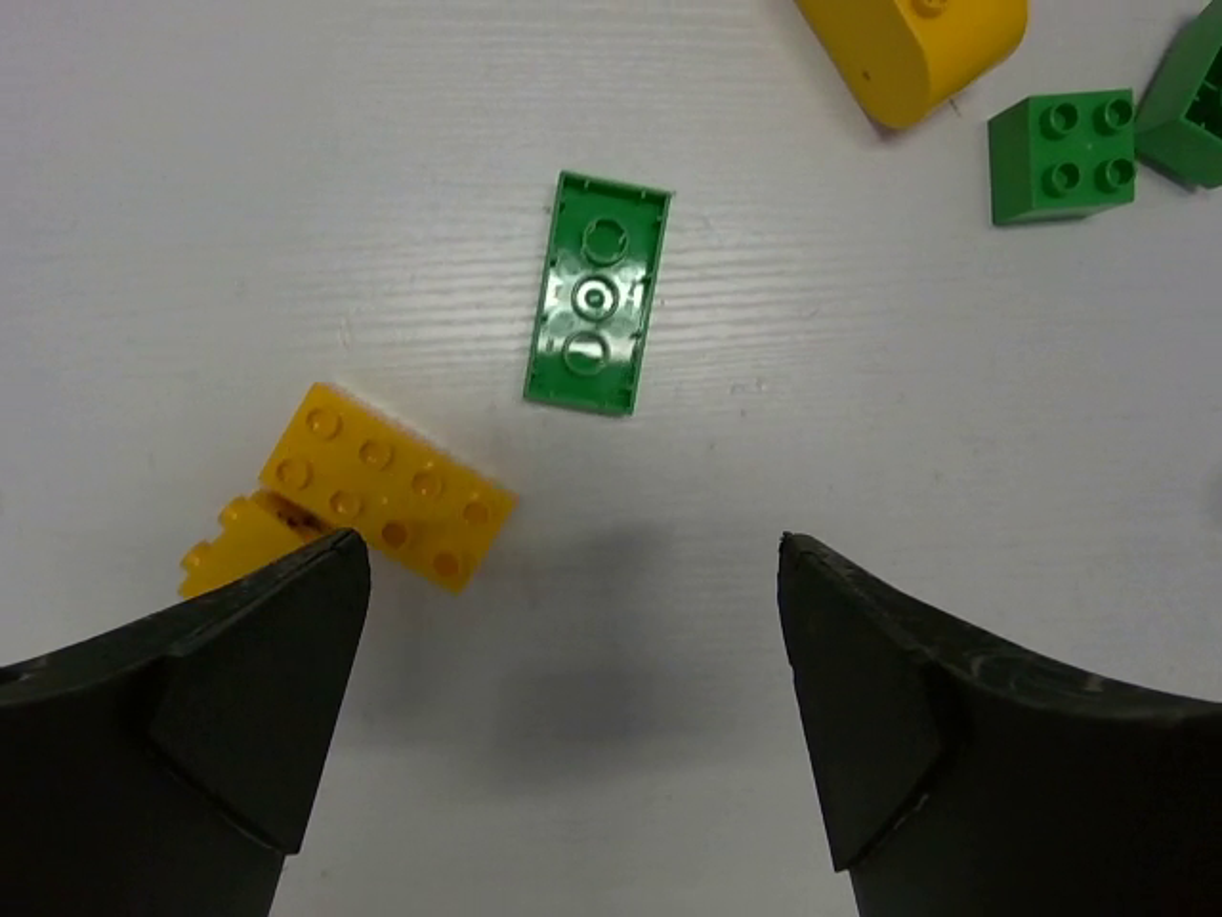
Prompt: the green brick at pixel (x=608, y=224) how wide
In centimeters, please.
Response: approx. 3.1 cm

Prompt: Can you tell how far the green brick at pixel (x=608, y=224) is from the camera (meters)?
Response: approx. 0.212 m

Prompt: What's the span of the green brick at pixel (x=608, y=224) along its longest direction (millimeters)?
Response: approx. 63 mm

